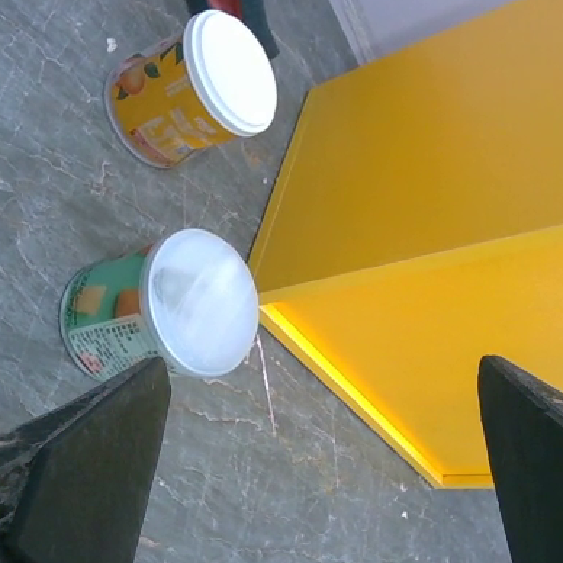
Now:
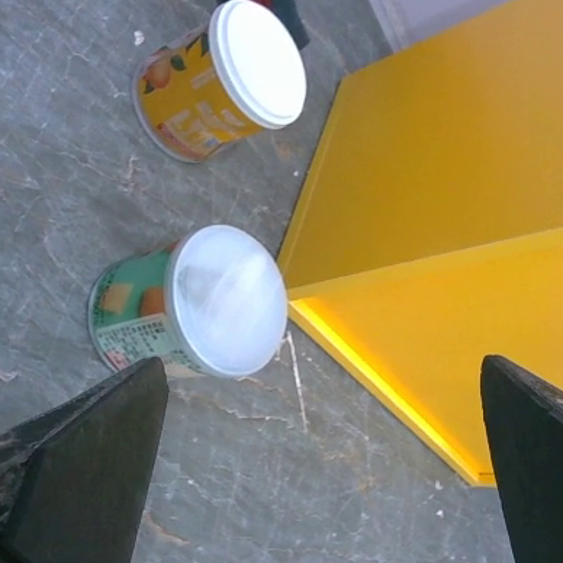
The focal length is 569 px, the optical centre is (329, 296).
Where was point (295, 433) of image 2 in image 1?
[264, 435]
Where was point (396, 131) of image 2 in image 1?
[363, 141]
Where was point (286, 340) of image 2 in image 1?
[256, 343]
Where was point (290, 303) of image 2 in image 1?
[261, 307]
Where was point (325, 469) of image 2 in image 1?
[294, 471]
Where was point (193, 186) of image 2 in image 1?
[165, 191]
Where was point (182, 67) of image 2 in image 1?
[156, 74]
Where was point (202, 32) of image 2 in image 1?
[176, 41]
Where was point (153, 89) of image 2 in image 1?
[126, 95]
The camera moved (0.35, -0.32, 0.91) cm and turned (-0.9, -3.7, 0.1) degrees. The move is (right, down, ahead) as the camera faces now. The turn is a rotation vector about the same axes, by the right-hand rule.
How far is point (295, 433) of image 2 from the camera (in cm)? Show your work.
Same point in image 1: (264, 435)
Lens distortion: small
With the camera's turn undone = (264, 435) rotated by (0.9, 3.7, -0.1) degrees = (301, 425)
Parallax in y = 425 - 433 = -8 px, too small to triangulate
Depth ≈ 37.5 cm
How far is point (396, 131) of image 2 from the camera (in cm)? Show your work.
Same point in image 1: (363, 141)
Lens distortion: small
With the camera's turn undone = (363, 141) rotated by (0.9, 3.7, -0.1) degrees = (400, 130)
Parallax in x = 400 - 396 = 4 px, too small to triangulate
Depth ≈ 39.9 cm
